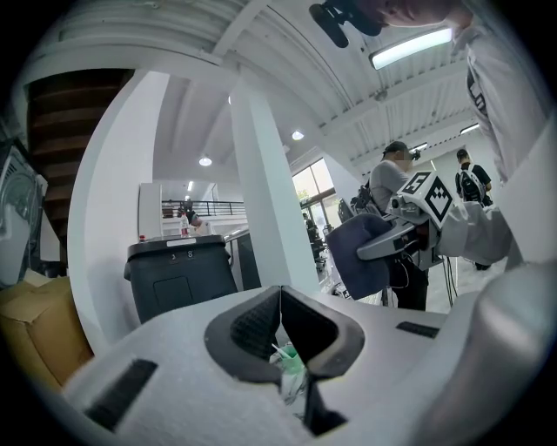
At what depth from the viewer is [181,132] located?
2.178m

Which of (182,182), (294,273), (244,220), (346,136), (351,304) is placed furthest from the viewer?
(244,220)

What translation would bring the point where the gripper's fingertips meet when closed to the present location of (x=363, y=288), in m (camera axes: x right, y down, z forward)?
(0.143, 0.065, 0.086)

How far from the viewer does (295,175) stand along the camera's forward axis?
19.722 ft

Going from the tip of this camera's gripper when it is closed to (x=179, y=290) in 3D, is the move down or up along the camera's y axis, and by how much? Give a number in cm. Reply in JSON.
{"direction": "down", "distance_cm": 24.5}

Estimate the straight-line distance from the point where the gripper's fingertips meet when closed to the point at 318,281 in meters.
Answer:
0.609

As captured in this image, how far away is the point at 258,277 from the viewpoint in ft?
2.885

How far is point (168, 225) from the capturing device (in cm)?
426.4

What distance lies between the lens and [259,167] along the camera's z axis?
0.611m

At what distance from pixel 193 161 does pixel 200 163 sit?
0.236m

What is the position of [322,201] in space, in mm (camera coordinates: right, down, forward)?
(1901, -914, 5518)

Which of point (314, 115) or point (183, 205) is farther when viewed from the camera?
point (183, 205)

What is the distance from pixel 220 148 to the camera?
3207 millimetres

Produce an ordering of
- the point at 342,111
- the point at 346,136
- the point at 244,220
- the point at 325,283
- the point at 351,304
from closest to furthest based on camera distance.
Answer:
the point at 351,304 < the point at 325,283 < the point at 342,111 < the point at 346,136 < the point at 244,220

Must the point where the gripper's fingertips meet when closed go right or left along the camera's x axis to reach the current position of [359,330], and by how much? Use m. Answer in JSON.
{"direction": "right", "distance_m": 0.030}

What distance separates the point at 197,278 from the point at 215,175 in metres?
4.599

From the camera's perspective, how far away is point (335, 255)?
22.3cm

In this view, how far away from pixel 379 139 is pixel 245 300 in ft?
13.038

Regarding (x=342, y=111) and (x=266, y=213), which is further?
(x=342, y=111)

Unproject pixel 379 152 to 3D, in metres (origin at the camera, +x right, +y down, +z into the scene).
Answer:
(2.674, -1.864, 2.758)

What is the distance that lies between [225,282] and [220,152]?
3898 mm

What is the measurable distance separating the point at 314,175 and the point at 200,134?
4.510 meters

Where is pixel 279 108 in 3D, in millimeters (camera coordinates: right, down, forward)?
(13, -1404, 1313)

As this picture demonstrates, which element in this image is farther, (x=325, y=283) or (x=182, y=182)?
(x=182, y=182)

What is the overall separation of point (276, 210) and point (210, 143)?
11.575ft

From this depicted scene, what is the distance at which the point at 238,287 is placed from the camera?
981 millimetres

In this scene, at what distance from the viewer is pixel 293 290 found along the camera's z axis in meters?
0.093
